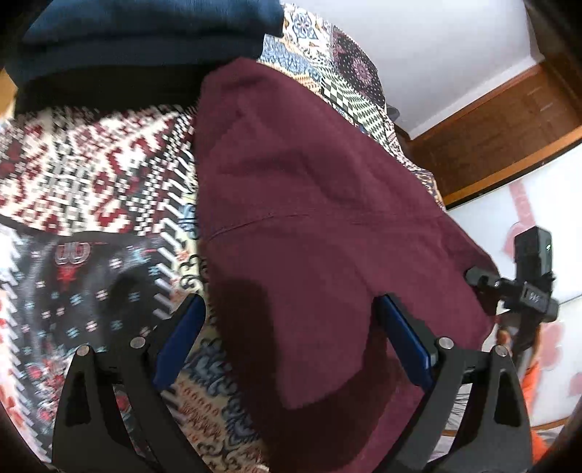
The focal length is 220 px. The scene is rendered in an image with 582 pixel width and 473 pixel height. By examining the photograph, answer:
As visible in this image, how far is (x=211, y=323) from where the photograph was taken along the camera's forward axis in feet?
0.404

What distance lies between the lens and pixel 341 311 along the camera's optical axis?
0.338 ft

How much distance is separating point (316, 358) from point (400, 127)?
232.7 cm

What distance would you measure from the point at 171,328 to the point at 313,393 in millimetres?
71

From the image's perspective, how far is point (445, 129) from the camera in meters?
1.529

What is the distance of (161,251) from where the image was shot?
0.124 meters

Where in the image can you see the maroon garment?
(320, 218)

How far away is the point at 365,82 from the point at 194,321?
0.690 meters

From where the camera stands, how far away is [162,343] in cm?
6.5

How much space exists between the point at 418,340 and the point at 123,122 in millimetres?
241

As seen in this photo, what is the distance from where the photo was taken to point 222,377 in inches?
4.29

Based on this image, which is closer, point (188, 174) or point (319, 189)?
point (319, 189)

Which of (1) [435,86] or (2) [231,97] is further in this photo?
(1) [435,86]

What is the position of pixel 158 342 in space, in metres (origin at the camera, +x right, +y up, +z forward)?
(-0.049, -0.040, 0.065)

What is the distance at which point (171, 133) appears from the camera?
0.148 m

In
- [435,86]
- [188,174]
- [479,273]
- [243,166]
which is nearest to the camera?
[243,166]

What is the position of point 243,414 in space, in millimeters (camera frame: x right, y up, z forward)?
(-30, -109, 101)

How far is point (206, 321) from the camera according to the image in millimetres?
122
